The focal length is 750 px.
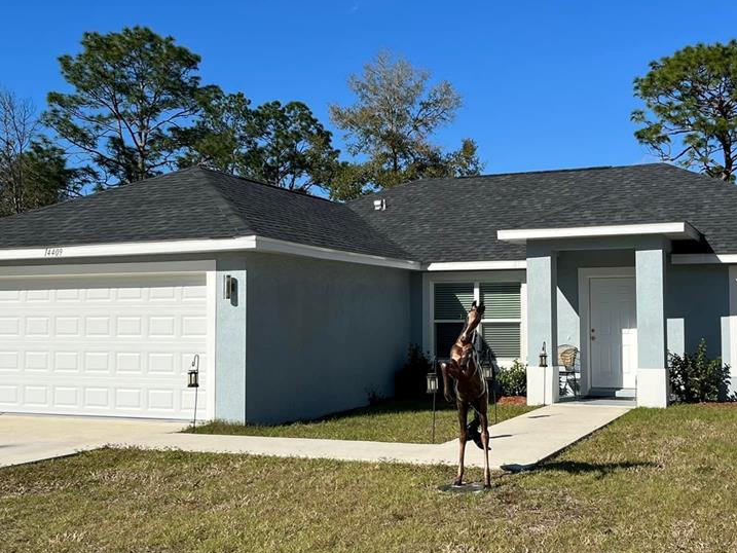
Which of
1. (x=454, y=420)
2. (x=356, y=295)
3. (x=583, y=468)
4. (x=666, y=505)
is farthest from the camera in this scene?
(x=356, y=295)

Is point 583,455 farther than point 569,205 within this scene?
No

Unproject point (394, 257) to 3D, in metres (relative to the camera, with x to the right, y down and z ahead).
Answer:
(0.55, -0.40, 15.90)

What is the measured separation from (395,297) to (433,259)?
124 centimetres

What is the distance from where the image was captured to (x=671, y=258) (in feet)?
47.7

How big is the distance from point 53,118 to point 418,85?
61.6 feet

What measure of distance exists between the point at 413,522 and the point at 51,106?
38259 mm

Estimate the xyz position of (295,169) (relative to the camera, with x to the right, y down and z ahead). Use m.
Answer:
(-4.18, -6.23, 44.04)

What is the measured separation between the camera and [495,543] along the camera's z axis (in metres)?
5.58

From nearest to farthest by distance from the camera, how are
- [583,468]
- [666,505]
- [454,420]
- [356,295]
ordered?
[666,505], [583,468], [454,420], [356,295]

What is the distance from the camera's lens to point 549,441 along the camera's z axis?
9.78m

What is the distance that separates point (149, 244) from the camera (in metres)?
12.6

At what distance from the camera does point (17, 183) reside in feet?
127

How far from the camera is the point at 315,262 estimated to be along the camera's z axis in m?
13.6

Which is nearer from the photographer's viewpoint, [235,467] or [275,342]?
[235,467]

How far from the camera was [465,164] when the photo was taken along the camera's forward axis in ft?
133

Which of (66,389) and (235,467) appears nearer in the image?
(235,467)

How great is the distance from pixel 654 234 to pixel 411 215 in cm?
753

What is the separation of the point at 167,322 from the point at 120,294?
1.12 metres

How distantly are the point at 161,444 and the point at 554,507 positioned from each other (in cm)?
578

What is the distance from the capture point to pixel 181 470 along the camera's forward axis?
8579 millimetres

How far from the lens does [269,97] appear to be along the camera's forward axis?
43.4 metres

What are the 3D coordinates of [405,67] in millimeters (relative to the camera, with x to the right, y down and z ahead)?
(2055, -11461, 41169)
